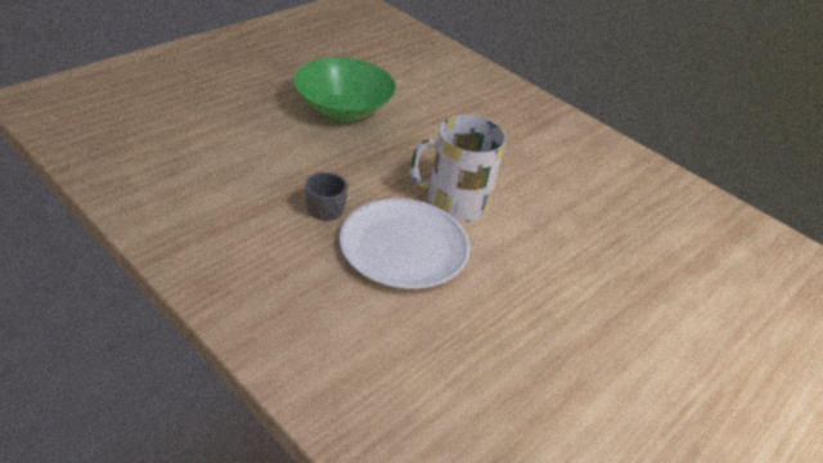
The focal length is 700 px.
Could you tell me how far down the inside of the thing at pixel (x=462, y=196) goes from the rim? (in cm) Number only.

9.9

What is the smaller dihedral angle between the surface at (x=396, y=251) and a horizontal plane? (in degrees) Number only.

0

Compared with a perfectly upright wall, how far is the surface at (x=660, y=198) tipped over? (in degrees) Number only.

90

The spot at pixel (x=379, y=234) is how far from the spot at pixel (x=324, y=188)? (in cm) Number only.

9.6

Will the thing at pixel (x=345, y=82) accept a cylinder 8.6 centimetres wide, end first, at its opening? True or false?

true

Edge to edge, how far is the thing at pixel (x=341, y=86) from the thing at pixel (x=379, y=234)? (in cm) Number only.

15.6

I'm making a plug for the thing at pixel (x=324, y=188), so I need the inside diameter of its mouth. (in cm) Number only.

4.4

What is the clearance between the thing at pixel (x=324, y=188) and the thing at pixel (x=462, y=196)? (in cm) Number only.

8.1

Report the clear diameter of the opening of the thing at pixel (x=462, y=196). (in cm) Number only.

7.8

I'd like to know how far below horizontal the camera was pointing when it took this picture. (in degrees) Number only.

41

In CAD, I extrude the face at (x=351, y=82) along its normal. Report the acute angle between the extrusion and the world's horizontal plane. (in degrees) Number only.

45

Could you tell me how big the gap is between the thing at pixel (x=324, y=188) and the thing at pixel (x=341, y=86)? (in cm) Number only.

13.0

